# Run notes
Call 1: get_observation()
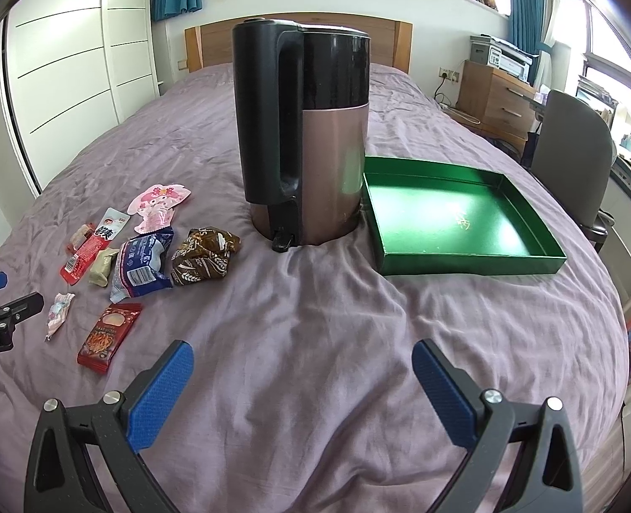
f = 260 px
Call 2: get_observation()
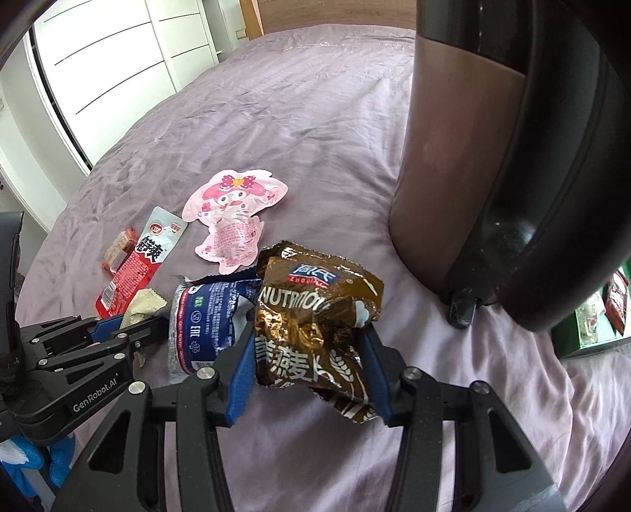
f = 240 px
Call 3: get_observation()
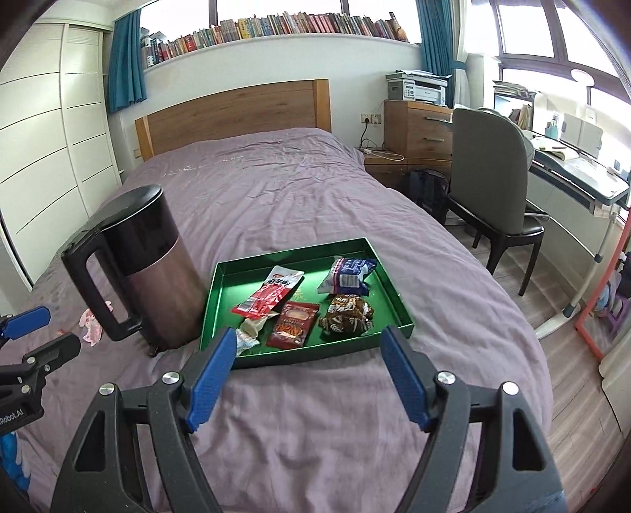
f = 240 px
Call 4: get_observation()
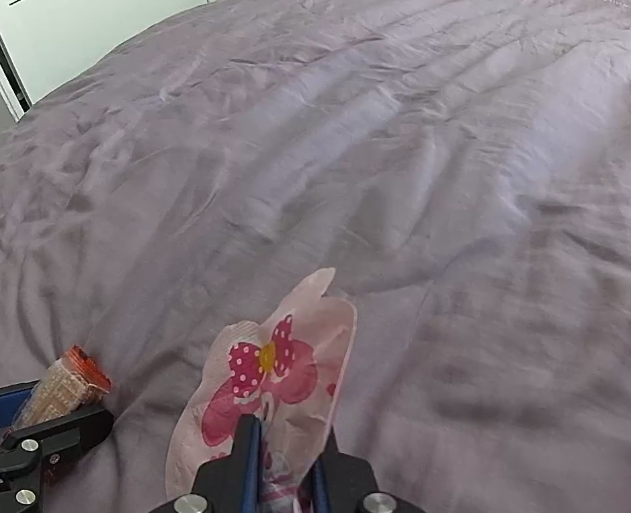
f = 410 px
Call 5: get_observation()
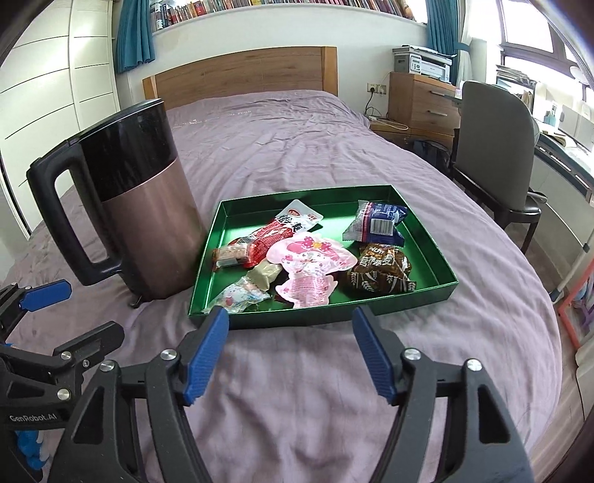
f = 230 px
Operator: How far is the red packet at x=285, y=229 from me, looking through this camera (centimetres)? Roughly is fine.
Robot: About 33 cm
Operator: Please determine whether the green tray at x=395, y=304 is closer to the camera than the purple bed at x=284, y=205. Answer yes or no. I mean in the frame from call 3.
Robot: Yes
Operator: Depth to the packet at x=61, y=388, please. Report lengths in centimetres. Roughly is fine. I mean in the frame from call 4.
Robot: About 15 cm
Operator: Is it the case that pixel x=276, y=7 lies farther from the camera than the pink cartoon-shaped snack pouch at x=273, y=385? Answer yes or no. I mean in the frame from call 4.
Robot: Yes
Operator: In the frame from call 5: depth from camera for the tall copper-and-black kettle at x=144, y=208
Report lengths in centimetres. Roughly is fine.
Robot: About 20 cm
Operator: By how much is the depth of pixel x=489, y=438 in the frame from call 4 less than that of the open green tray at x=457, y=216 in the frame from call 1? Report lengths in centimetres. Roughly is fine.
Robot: 22 cm
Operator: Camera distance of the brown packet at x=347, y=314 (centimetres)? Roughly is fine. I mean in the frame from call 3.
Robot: About 31 cm
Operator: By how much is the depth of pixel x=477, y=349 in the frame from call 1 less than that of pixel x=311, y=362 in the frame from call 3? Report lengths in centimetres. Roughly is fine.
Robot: 12 cm
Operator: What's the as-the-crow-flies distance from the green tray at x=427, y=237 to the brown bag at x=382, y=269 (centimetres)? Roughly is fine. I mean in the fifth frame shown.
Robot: About 10 cm
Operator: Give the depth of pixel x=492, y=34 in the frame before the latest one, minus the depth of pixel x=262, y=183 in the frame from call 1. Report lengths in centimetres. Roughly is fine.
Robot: 22 cm
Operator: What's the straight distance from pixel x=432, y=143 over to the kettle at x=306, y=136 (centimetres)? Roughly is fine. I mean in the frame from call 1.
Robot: About 45 cm
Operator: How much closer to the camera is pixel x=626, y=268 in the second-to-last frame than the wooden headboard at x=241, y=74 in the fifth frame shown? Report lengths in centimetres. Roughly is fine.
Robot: 117 cm
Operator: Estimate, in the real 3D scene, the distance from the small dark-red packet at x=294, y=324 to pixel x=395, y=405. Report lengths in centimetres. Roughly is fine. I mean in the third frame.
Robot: About 18 cm
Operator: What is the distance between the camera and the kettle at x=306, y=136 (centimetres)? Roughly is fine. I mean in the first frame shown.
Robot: About 21 cm
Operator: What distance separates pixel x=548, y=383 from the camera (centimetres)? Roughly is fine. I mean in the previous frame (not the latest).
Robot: About 13 cm
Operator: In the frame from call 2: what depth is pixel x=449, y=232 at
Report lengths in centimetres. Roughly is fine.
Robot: About 13 cm
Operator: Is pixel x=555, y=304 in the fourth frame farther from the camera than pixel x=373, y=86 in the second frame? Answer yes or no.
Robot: No
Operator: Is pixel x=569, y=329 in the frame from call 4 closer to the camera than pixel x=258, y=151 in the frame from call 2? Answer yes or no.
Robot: Yes
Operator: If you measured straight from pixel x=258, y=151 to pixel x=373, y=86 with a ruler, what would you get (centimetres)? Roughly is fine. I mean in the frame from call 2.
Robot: About 29 cm
